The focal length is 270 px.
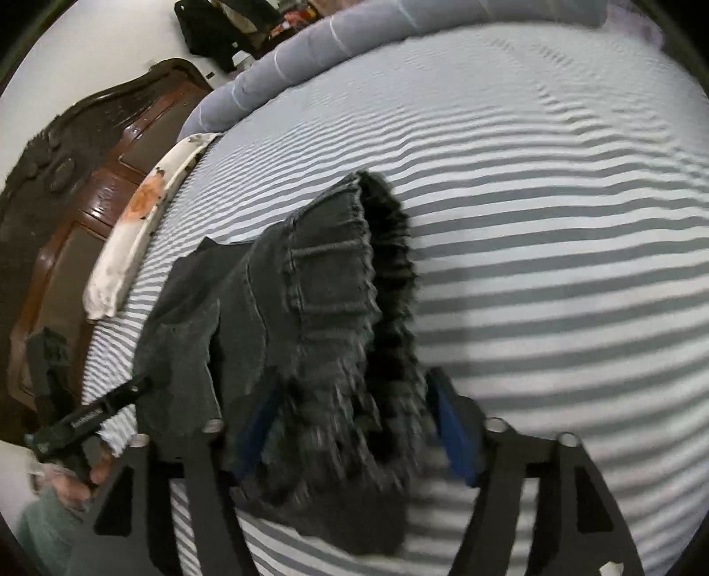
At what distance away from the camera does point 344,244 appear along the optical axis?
0.108 metres

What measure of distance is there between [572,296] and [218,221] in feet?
1.234

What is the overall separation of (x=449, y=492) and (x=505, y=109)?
0.281 m

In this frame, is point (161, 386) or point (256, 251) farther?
point (161, 386)

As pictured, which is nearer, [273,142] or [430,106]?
[430,106]

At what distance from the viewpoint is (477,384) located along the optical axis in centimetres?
10.8

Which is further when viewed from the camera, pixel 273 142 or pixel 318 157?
pixel 273 142

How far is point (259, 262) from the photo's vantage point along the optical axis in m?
0.140

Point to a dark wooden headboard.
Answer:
(67, 200)

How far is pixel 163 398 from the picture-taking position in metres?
0.184

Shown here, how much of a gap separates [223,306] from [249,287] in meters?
0.035

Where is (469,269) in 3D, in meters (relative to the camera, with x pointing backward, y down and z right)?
(-0.133, -0.017, 0.062)

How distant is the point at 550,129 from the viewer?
0.138 m

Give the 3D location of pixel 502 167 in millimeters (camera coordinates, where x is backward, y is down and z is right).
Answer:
(-147, -90, 101)

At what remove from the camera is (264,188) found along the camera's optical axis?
11.47 inches

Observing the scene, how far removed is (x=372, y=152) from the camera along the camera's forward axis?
0.221 metres

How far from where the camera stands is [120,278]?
0.437 m

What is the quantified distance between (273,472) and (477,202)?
0.181 m
